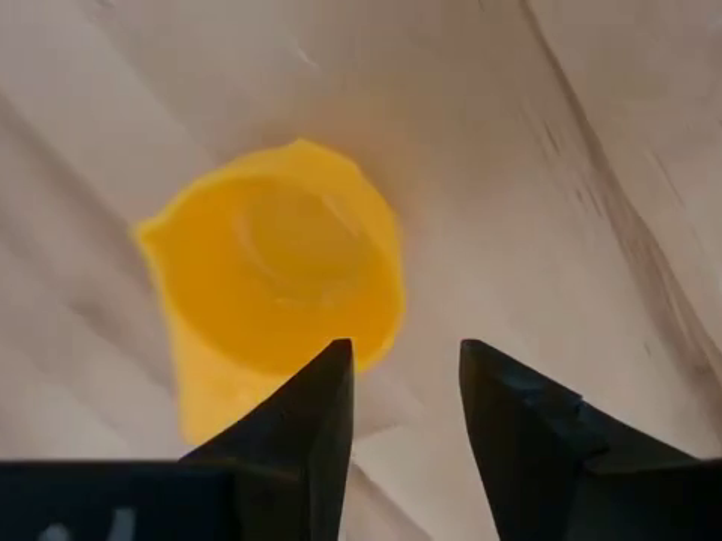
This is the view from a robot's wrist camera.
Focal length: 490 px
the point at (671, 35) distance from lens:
4in
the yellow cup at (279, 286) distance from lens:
6in
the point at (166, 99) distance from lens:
5in
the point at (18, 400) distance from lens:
9in
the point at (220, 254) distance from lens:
6in
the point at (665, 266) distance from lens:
5in
